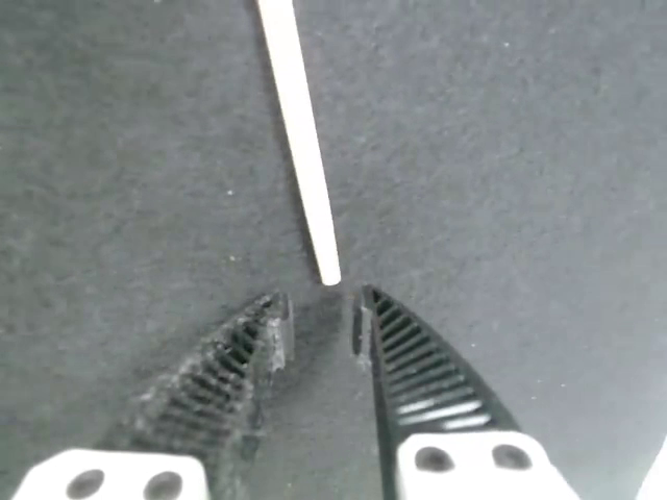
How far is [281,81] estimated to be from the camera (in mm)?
107

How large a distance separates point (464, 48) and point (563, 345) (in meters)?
0.136

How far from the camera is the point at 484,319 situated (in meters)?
0.173

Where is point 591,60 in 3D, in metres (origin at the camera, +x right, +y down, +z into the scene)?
(0.080, -0.055, 0.144)

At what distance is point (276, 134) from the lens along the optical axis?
114mm

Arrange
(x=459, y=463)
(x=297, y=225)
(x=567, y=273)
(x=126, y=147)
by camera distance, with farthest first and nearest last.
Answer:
(x=567, y=273), (x=297, y=225), (x=126, y=147), (x=459, y=463)

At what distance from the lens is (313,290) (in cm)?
13.7

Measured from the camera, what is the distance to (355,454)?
0.576ft

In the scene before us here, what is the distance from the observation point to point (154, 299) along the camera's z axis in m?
0.119

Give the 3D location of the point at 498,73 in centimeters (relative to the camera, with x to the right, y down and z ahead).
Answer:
(4.7, -4.7, 13.1)

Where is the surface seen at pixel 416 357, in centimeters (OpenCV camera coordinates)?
(1.9, 2.4, 10.0)

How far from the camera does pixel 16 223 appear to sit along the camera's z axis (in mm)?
99

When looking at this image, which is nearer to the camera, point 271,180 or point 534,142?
point 271,180

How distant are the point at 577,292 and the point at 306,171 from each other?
0.132 metres

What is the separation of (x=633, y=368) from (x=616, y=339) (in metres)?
0.033

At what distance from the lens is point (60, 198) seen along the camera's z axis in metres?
0.101

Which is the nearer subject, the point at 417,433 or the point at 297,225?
the point at 417,433

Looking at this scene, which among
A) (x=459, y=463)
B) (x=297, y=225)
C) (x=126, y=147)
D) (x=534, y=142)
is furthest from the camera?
(x=534, y=142)

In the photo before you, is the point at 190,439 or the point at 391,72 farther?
the point at 391,72

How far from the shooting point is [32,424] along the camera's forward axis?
0.119 m

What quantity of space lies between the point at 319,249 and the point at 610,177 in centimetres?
11.3

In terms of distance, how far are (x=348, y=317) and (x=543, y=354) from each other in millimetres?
100

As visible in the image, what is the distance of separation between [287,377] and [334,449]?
42 millimetres
